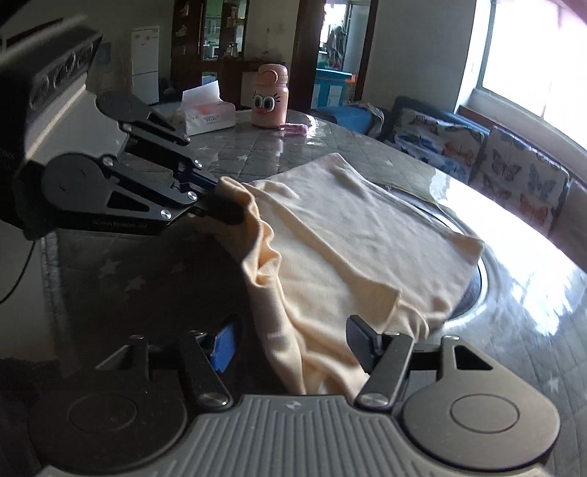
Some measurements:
**Question:** What is the depth value of the pink bottle? Answer in cm. Answer in JSON.
**Answer:** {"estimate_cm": 52.9}

**Question:** Point to the quilted table, then give the depth in cm. Answer in JSON.
**Answer:** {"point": [109, 271], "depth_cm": 21.9}

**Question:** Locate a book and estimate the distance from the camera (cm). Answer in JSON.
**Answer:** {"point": null, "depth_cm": null}

**Question:** Is the separation between the point at x=393, y=184 and the camera under 30 cm? Answer in JSON.
**Answer:** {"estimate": false}

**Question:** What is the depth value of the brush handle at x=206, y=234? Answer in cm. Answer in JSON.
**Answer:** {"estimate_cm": null}

